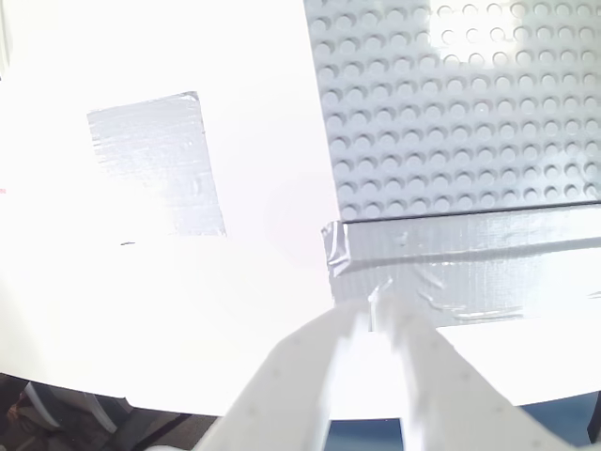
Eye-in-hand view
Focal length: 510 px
Seen from the camera, point <266, 308> lies at a depth of 8.0 in.
From point <85, 81> to point <48, 132> it is 1.3 in.
Measured in 3D, the distance from point <62, 69> to point <384, 237> is 5.6 in.
In camera coordinates, point <558, 129> has a depth of 5.9 in.
Point <48, 132> lies at roughly 7.4 in from the camera.
